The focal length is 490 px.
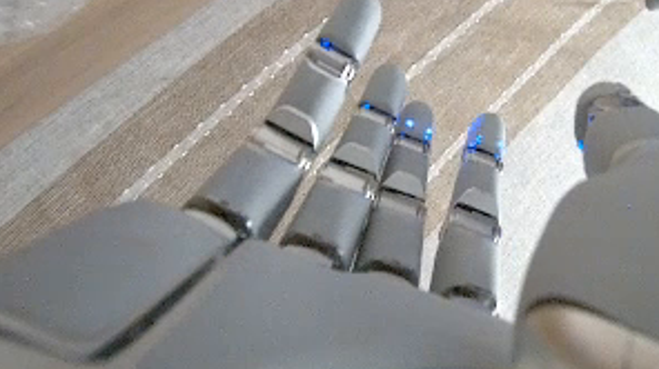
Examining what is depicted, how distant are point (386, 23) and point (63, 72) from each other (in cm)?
34.1

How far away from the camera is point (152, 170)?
56.9 centimetres

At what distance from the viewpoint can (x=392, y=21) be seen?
0.631 meters

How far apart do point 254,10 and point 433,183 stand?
0.289m

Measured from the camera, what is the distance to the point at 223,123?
0.584m

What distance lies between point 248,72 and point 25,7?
0.902 ft

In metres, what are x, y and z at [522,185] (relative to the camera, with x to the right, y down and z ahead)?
(0.279, 0.002, 0.674)

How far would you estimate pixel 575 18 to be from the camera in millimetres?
705

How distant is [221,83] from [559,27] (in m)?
0.495

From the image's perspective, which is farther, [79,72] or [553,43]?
[553,43]

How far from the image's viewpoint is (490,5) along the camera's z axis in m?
0.668

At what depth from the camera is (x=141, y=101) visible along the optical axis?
1.862ft

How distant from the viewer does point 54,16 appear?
14.58 inches

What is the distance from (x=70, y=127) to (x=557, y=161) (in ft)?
1.971

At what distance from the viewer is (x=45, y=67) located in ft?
1.453

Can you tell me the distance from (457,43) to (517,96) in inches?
4.62

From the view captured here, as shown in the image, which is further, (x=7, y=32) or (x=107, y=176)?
(x=107, y=176)

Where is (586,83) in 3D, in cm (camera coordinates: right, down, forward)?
(40.6, -14.8, 70.7)

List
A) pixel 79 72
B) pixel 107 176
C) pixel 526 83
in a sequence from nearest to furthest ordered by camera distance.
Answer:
pixel 79 72
pixel 107 176
pixel 526 83

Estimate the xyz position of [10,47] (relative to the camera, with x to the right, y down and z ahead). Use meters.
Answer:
(-0.195, -0.083, 0.372)

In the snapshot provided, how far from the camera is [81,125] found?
1.826ft

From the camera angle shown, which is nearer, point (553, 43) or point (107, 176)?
point (107, 176)

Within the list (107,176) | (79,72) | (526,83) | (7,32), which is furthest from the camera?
(526,83)
